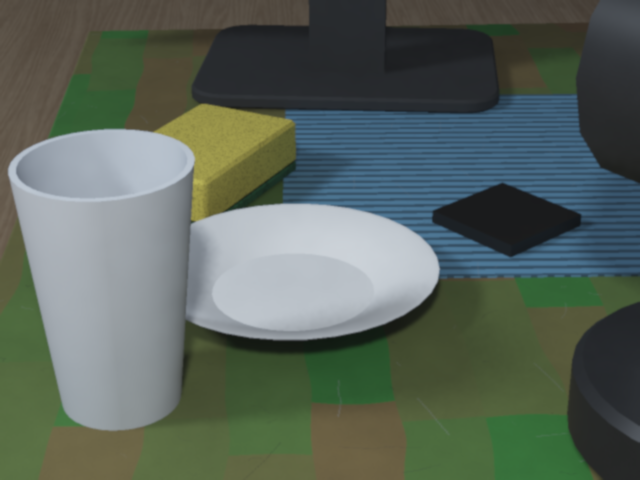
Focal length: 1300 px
Operator: Is the plate at x=304, y=271 out past 140 cm from the camera?
(A) No (B) Yes
Robot: A
Operator: Along the viewing direction, how far away is the tile at x=506, y=219?
(A) 73.5 cm (B) 135.1 cm
Robot: A
Operator: what's the real distance the point at x=616, y=163 to the plate at x=304, y=271
(A) 12.1 cm (B) 21.9 cm
Robot: B
Operator: The point at x=267, y=327 nearer to the lens than the monitor at x=349, y=65?
(A) No (B) Yes
Robot: B
Operator: What depth does the camera see the cup at x=110, y=268 at?
(A) 93.2 cm (B) 52.2 cm
Robot: B
